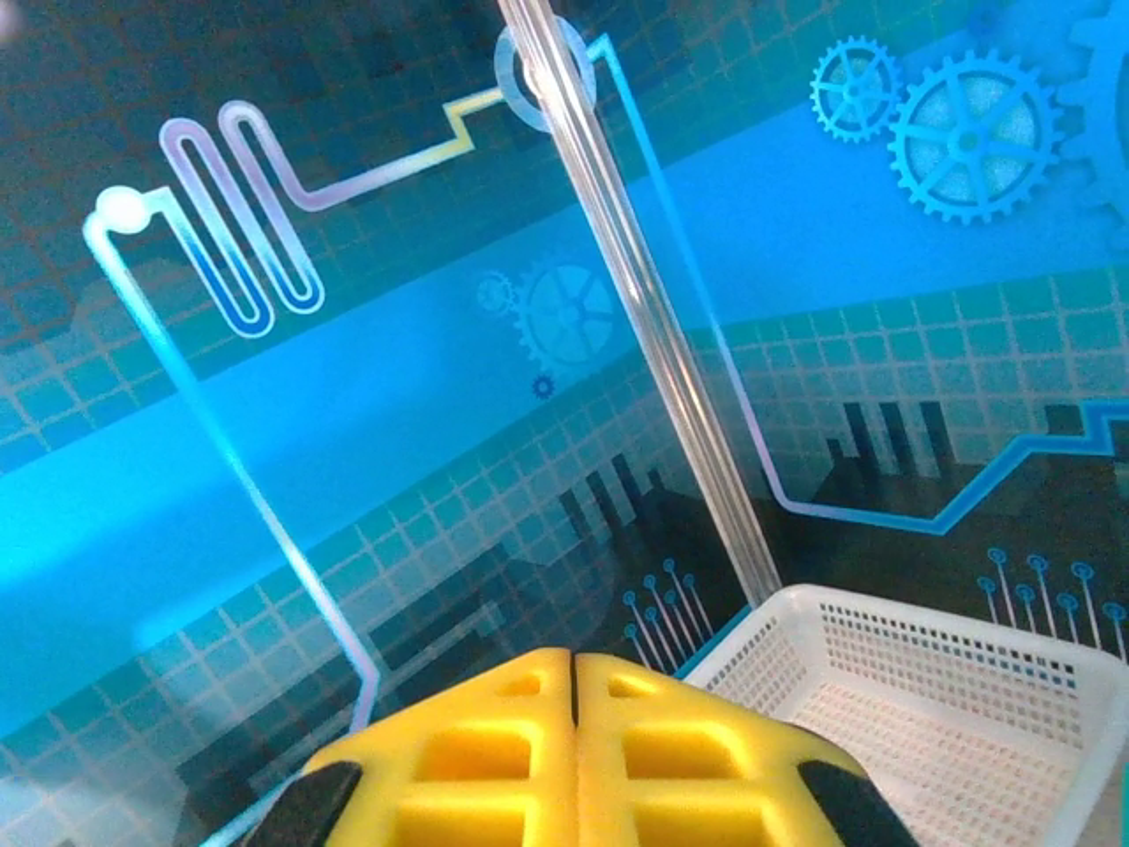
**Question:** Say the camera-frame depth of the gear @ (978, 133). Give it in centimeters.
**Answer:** Approximately 50.6 cm

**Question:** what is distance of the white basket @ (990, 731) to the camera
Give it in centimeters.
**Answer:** Approximately 63.4 cm

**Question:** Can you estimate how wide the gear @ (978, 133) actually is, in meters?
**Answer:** Approximately 0.117 m

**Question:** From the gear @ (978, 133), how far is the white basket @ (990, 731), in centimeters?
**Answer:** Approximately 52.3 cm

